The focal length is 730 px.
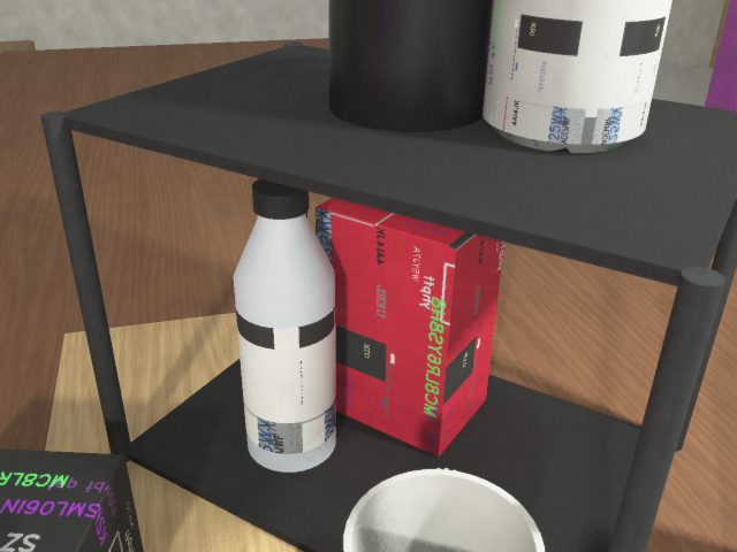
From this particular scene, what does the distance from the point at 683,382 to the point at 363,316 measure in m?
0.235

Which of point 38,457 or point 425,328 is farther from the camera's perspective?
point 425,328

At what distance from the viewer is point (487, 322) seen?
0.468m

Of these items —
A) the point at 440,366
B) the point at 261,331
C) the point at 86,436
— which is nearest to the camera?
the point at 261,331

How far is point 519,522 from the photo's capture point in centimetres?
28.4

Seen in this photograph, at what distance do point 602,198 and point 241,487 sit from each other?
0.913ft

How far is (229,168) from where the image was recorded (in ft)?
1.019

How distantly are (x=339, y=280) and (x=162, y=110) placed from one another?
0.476 ft

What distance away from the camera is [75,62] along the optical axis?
54.00 inches

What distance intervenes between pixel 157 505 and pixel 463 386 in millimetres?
199

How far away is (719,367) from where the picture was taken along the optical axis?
0.562 meters

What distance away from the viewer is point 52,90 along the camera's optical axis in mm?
1205

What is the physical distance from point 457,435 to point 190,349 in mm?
223

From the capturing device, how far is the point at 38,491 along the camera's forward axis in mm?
337

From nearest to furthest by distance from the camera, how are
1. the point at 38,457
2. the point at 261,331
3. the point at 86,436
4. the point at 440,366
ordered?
the point at 38,457, the point at 261,331, the point at 440,366, the point at 86,436

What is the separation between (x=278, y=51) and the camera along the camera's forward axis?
0.486m

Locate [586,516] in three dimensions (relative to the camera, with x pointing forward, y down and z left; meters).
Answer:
(0.422, 0.140, -0.126)

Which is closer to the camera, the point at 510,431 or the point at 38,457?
the point at 38,457

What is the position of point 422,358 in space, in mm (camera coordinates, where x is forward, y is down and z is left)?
(435, 49, -32)

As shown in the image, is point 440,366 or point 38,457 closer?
point 38,457

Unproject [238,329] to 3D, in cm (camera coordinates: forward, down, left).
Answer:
(41.7, 3.1, 7.4)

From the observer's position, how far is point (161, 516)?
0.424 m

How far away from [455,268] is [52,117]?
217mm
